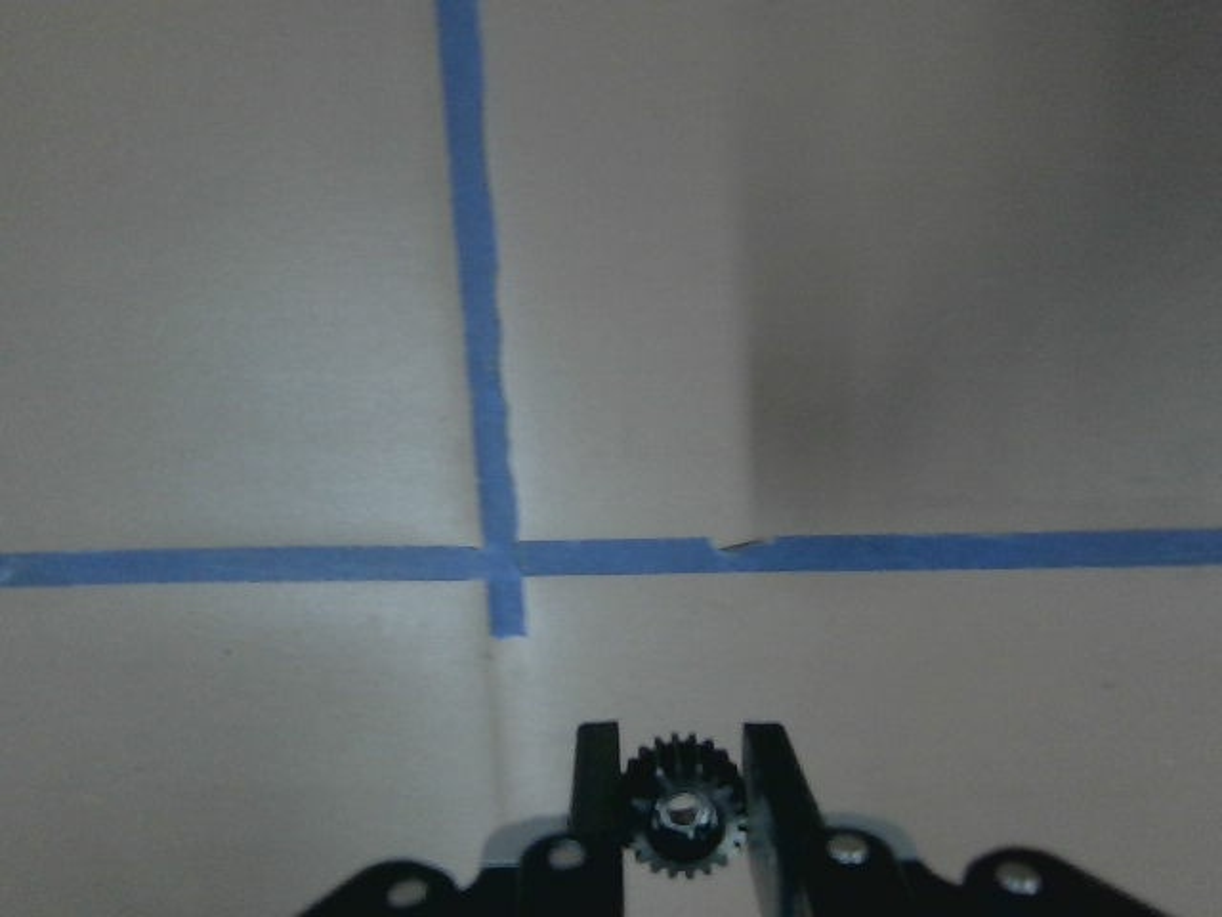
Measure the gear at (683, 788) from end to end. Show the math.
True span ≈ 2.0 cm
Endpoints: (680, 739), (689, 877)
Apparent span = √((689 − 680)² + (877 − 739)²) = 138 px
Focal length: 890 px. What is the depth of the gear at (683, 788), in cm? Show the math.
Distance from the camera = focal length × true span ÷ apparent span = 890 × 2.0 ÷ 138 = 12.9 cm
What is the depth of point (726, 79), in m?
0.20
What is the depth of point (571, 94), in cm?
20.4
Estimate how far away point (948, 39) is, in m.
0.20
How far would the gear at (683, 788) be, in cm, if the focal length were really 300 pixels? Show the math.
Distance from the camera = focal length × true span ÷ apparent span = 300 × 2.0 ÷ 138 = 4.3 cm
